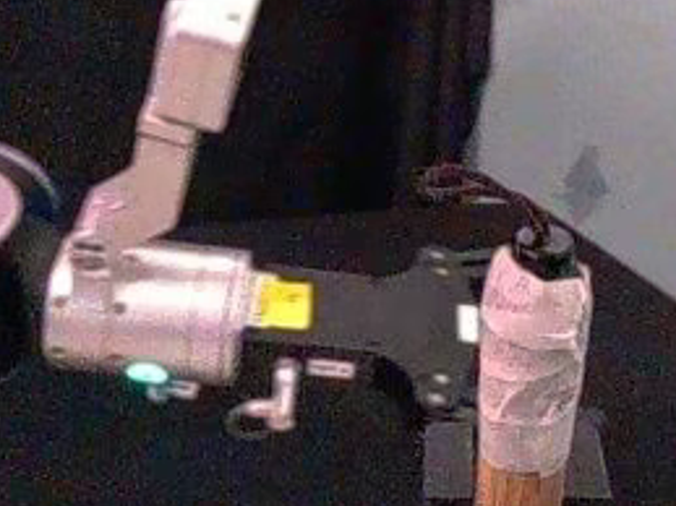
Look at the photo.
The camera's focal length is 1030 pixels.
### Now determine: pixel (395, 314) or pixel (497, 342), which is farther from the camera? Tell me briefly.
Of pixel (395, 314) and pixel (497, 342), the camera is farther from pixel (395, 314).

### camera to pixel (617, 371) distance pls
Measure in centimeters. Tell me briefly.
The camera sees pixel (617, 371) at a depth of 69 centimetres.

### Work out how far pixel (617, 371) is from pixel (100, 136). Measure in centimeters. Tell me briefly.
Straight-line distance, pixel (617, 371) to pixel (100, 136): 53 centimetres.

